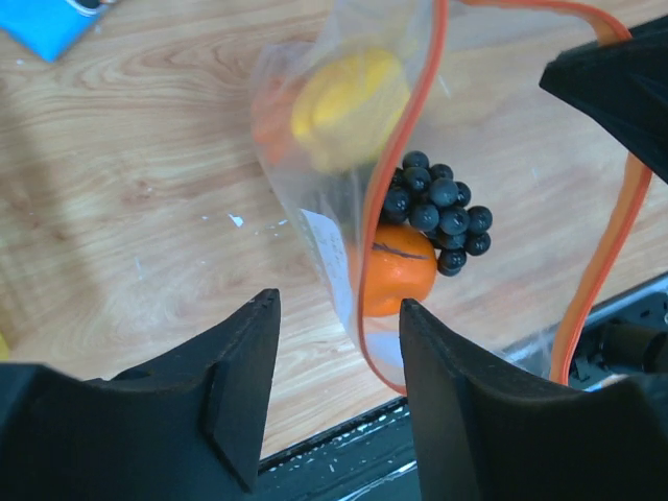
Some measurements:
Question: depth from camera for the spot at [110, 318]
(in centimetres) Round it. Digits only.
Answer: 35

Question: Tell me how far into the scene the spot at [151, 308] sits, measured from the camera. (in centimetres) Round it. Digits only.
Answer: 36

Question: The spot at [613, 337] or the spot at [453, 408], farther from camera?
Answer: spot at [613, 337]

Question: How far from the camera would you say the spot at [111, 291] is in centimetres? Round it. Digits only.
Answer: 35

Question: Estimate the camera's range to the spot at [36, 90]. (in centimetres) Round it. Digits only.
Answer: 32

